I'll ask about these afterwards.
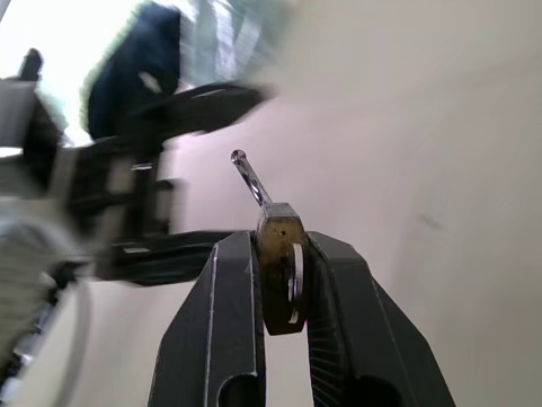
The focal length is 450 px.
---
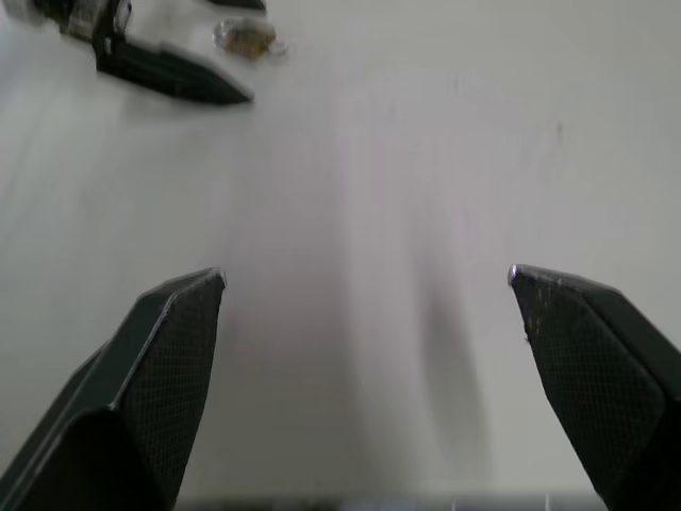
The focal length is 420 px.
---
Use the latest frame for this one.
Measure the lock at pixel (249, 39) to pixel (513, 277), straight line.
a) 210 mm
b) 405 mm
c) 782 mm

a) 210 mm

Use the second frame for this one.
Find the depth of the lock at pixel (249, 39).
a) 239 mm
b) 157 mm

a) 239 mm

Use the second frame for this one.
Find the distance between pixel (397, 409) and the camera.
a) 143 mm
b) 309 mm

a) 143 mm

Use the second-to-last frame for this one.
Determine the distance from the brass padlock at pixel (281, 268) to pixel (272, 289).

4 mm

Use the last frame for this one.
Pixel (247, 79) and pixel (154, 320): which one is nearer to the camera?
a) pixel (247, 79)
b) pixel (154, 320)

b) pixel (154, 320)

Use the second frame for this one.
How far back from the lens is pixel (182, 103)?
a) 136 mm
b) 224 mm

b) 224 mm

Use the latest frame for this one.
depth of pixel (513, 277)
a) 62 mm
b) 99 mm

b) 99 mm

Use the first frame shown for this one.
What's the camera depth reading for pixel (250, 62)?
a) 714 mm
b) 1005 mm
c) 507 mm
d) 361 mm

c) 507 mm

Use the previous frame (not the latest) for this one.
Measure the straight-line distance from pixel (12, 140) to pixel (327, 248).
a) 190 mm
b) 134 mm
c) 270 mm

b) 134 mm

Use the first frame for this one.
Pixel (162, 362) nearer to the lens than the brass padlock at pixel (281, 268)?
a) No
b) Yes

b) Yes

